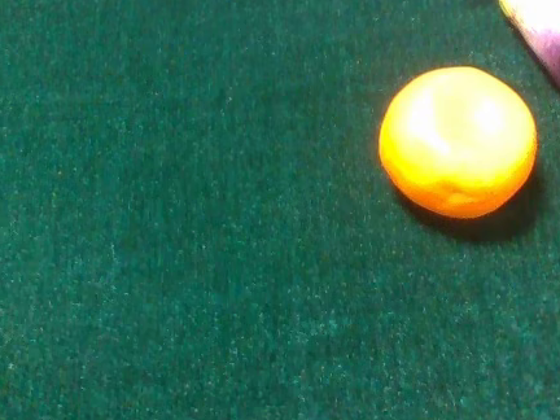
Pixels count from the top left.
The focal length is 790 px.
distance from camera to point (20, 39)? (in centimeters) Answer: 38.7 cm
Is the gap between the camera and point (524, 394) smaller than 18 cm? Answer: nope
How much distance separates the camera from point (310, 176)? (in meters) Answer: 0.348 m
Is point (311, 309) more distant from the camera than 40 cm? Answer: nope
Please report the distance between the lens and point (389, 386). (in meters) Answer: 0.304 m
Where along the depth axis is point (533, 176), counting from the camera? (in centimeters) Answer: 34.8 cm
